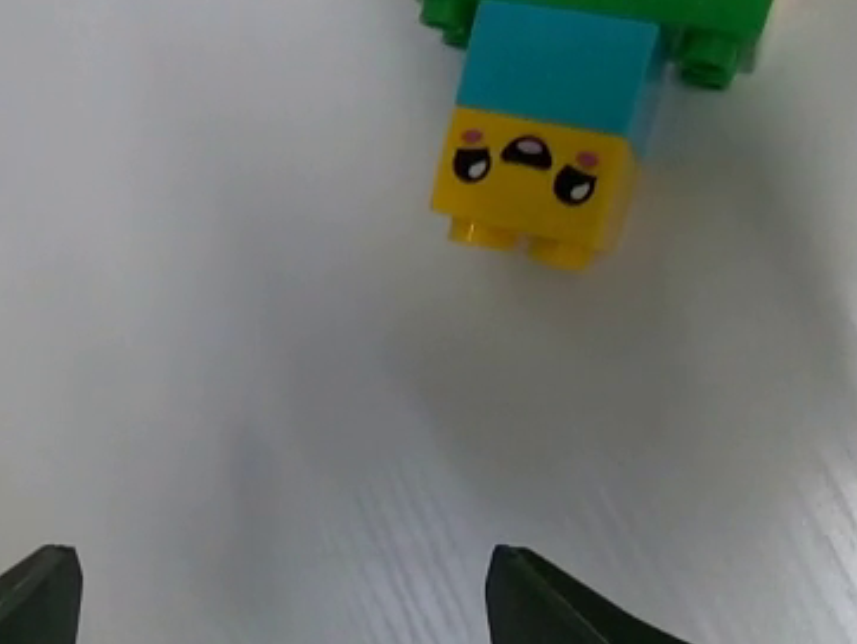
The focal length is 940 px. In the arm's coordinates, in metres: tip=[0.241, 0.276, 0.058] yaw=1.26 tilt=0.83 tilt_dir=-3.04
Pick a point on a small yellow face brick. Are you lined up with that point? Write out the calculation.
Small yellow face brick: pixel (536, 185)
Where the gripper would land, going straight down: (411, 494)
Error right in the image ≈ 0.032 m
Error up in the image ≈ 0.064 m
Image right, in the arm's axes = (cos(yaw), sin(yaw)) = (cos(1.26), sin(1.26)) = (0.306, 0.952)
Image up, in the arm's axes = (-sin(yaw), cos(yaw)) = (-0.952, 0.306)
Move = error right * image right + error up * image up = 0.032 * (0.306, 0.952) + 0.064 * (-0.952, 0.306) = (-0.051, 0.050) m
Goal = tip + move = (0.241, 0.276) + (-0.051, 0.050) = (0.190, 0.326) m
Length of the move = sqrt((-0.051)^2 + 0.050^2) = 0.071 m
Lined up (within 0.02 m)? 0.071 >= 0.02, so no
